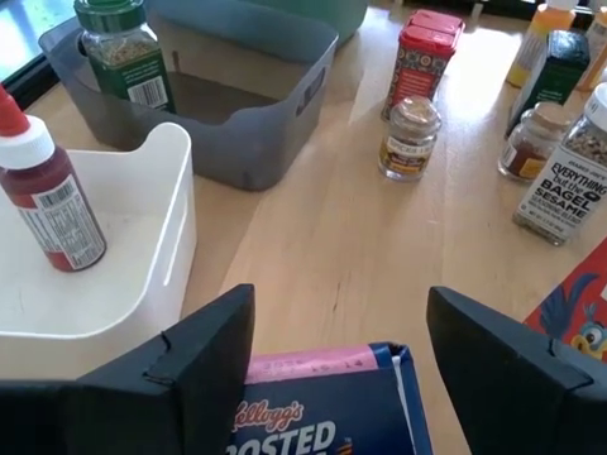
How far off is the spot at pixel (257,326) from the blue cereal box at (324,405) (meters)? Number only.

0.156

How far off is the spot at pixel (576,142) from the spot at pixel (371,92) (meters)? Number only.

0.216

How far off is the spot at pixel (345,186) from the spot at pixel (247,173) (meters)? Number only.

0.082

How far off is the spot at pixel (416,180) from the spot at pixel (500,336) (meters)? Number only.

0.280

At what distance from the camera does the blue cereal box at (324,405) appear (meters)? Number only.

0.099

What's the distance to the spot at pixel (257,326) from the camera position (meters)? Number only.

0.250

